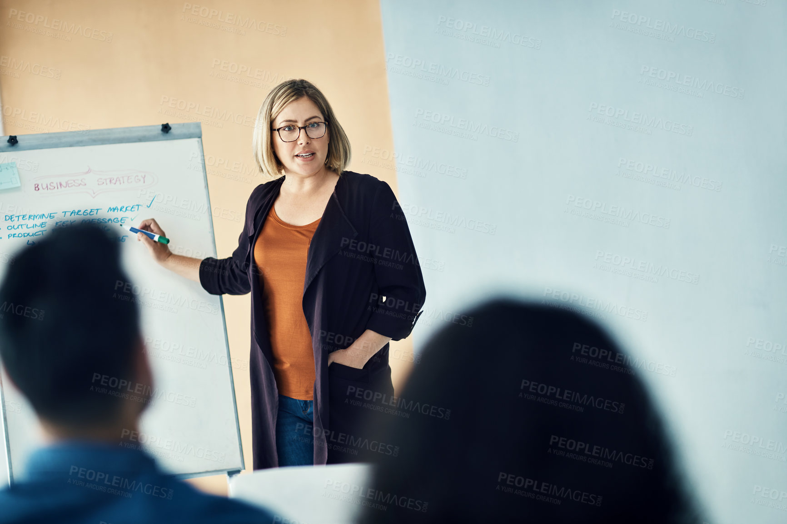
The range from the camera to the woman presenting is 5.2 ft.
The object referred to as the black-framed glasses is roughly 0.4 ft long.
